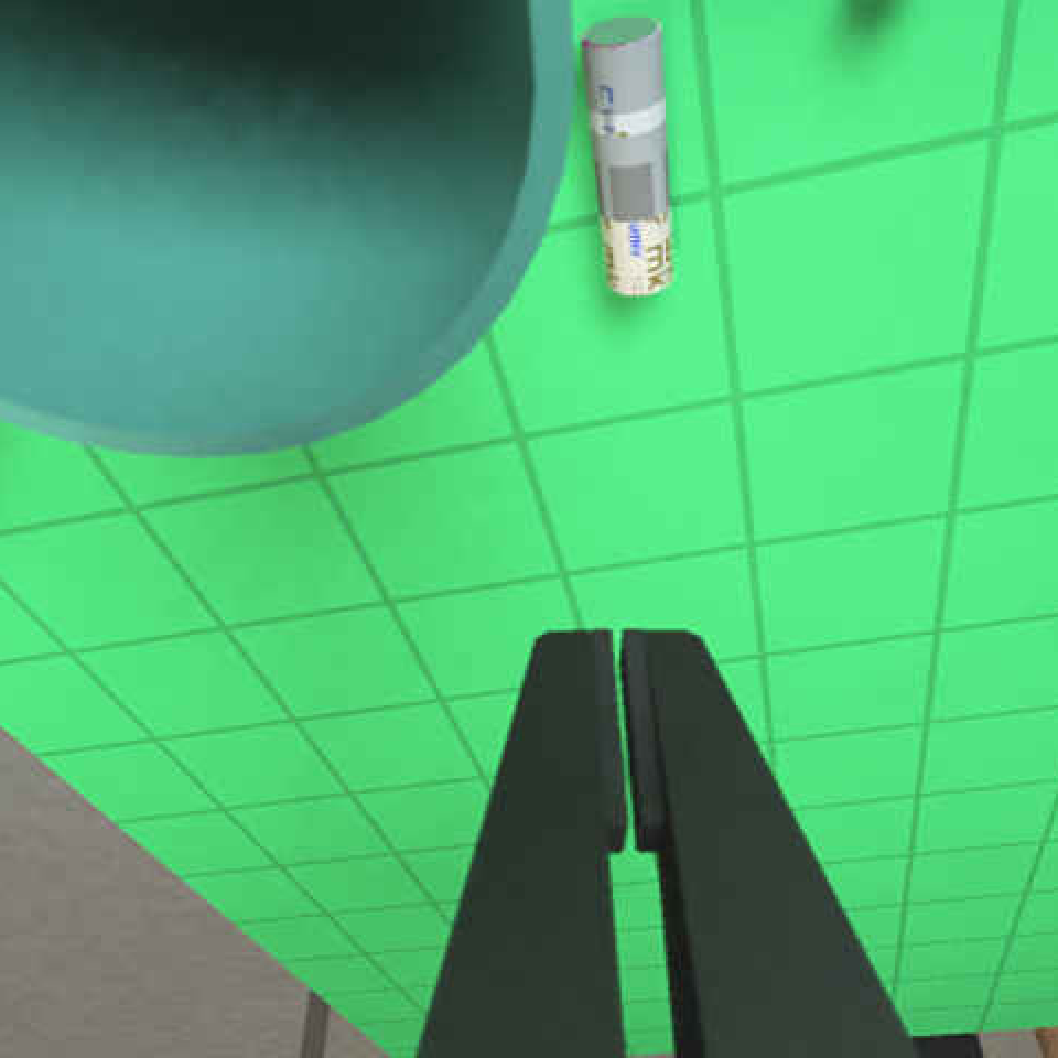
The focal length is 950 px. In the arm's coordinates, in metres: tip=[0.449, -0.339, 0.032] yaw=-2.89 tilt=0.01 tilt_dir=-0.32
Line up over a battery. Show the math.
Battery: at (631, 150)
Going straight down, the gripper lands at: (574, 153)
Gap right in the image ≈ 0.009 m
Gap up in the image ≈ 0.007 m
Image right, in the arm's axes = (cos(yaw), sin(yaw)) = (cos(-2.89), sin(-2.89)) = (-0.969, -0.249)
Image up, in the arm's axes = (-sin(yaw), cos(yaw)) = (0.249, -0.969)
Move = gap right × image right + gap up × image up = 0.009 × (-0.969, -0.249) + 0.007 × (0.249, -0.969) = (-0.007, -0.009) m
New position = tip + move = (0.449, -0.339) + (-0.007, -0.009) = (0.442, -0.348) m
Distance to move = √((-0.007)² + (-0.009)²) = 0.011 m
Already lined up (within 0.02 m)? 0.011 < 0.02, so yes
